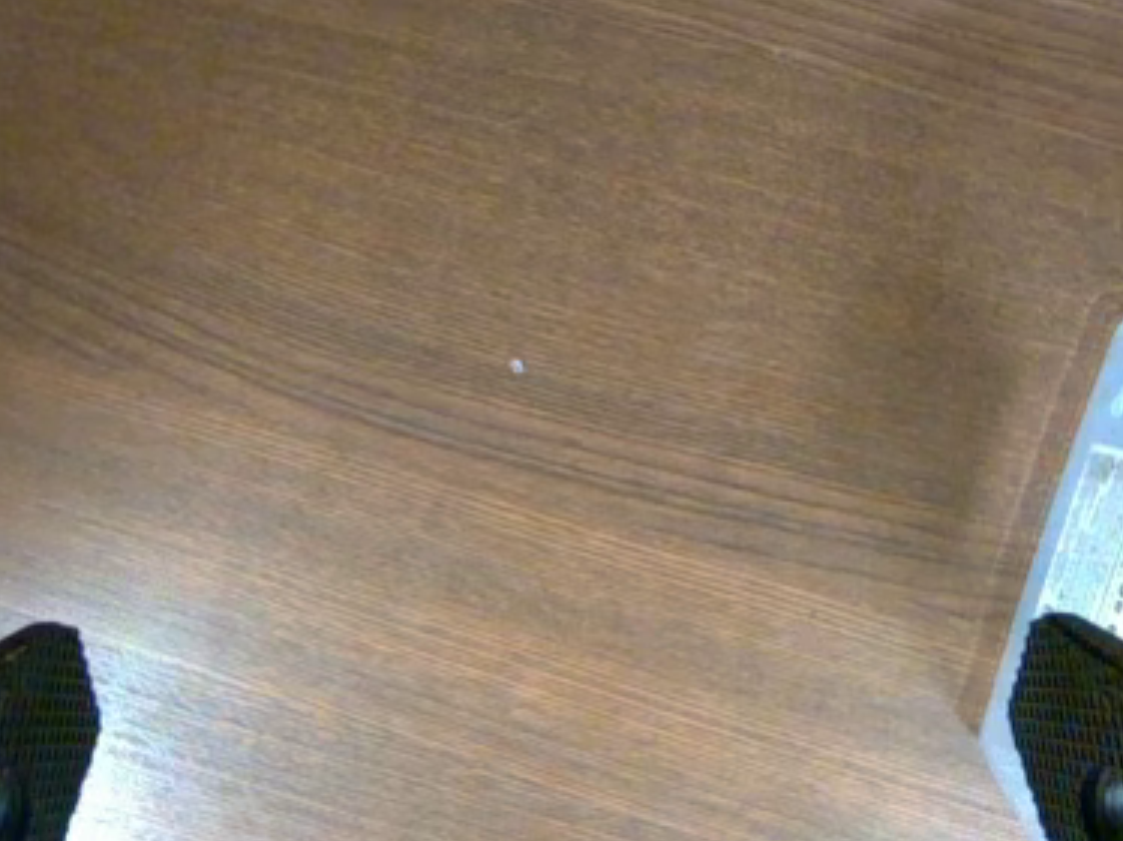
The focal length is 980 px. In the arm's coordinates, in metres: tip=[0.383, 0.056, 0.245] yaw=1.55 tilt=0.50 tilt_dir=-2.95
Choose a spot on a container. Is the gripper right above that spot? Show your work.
Container: at (1121, 515)
Spot straight below the gripper: (638, 443)
Gap right in the image ≈ 0.135 m
Gap up in the image ≈ -0.011 m
Image right, in the arm's axes = (cos(yaw), sin(yaw)) = (cos(1.55), sin(1.55)) = (0.021, 1.000)
Image up, in the arm's axes = (-sin(yaw), cos(yaw)) = (-1.000, 0.021)
Move = gap right × image right + gap up × image up = 0.135 × (0.021, 1.000) + (-0.011) × (-1.000, 0.021) = (0.014, 0.135) m
Target = tip + move = (0.383, 0.056) + (0.014, 0.135) = (0.397, 0.191) m
Length of the move = √(0.014² + 0.135²) = 0.136 m
Lined up (within 0.02 m)? 0.136 ≥ 0.02, so no
